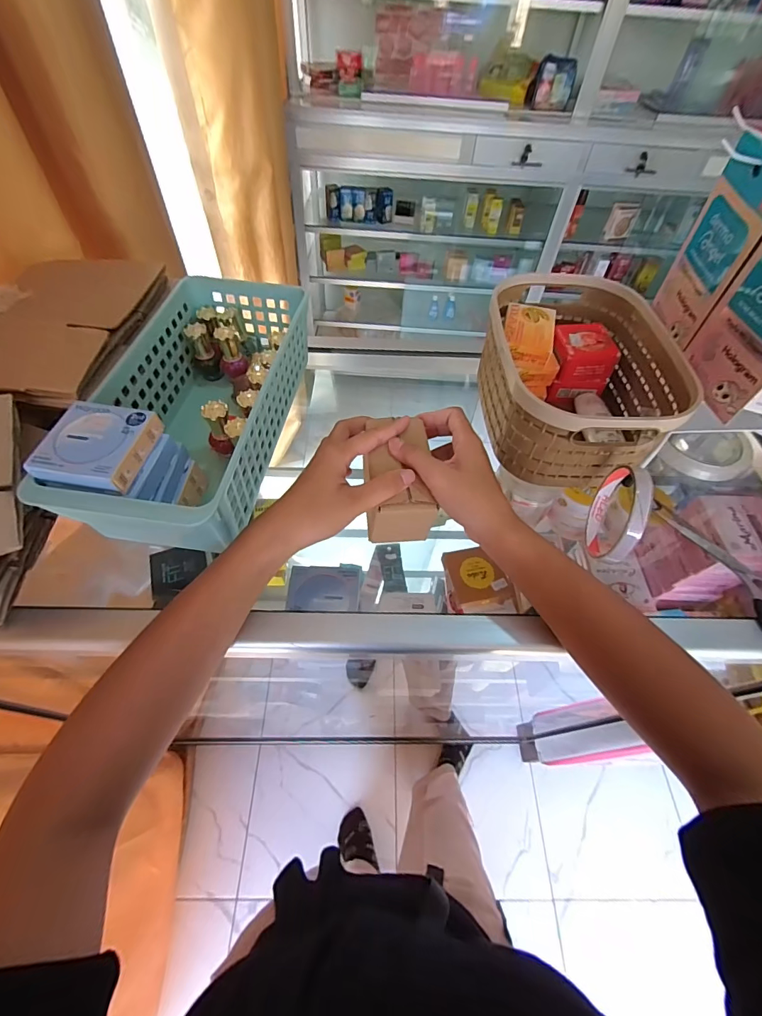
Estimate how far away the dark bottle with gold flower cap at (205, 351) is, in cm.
45.1
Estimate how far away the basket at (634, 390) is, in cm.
41.2
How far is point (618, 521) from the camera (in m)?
0.327
